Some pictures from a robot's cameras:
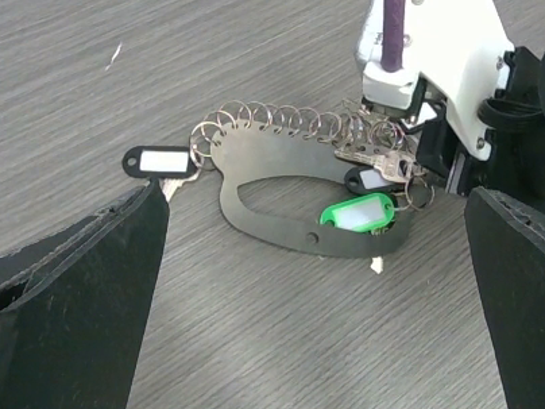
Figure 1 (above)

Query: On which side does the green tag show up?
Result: Right
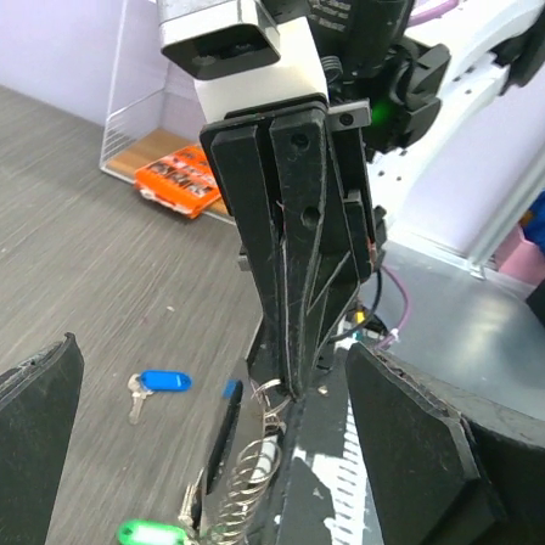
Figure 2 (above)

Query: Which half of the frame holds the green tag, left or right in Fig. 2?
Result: Left
